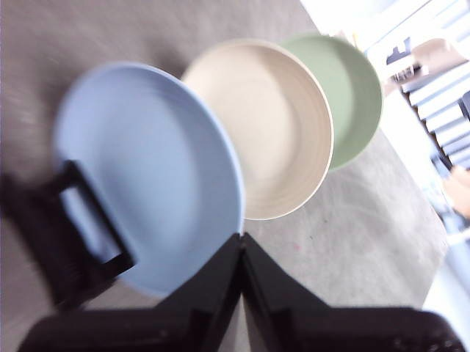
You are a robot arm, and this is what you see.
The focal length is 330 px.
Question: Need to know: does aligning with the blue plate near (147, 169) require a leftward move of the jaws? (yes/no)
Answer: Yes

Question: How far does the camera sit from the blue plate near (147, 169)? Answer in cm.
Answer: 29.7 cm

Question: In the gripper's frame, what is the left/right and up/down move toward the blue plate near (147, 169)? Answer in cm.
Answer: 8.4 cm left; 2.7 cm down

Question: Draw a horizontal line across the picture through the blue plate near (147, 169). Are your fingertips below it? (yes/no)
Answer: Yes

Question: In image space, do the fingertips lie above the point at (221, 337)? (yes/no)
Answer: Yes

